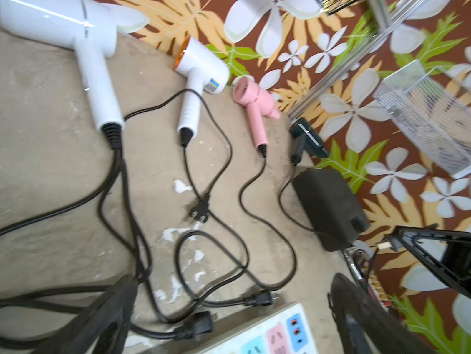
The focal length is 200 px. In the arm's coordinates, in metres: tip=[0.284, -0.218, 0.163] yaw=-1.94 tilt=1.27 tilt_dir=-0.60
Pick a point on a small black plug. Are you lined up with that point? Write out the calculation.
Small black plug: at (384, 244)
Spot straight below the gripper: (143, 322)
Error right in the image ~ 0.245 m
Error up in the image ~ 0.082 m
Image right, in the arm's axes = (cos(yaw), sin(yaw)) = (cos(-1.94), sin(-1.94)) = (-0.361, -0.933)
Image up, in the arm's axes = (-sin(yaw), cos(yaw)) = (0.933, -0.361)
Move = error right * image right + error up * image up = 0.245 * (-0.361, -0.933) + 0.082 * (0.933, -0.361) = (-0.012, -0.258) m
Target = tip + move = (0.284, -0.218) + (-0.012, -0.258) = (0.272, -0.476) m
Length of the move = sqrt((-0.012)**2 + (-0.258)**2) = 0.258 m
Lined up (within 0.02 m)? 0.258 >= 0.02, so no
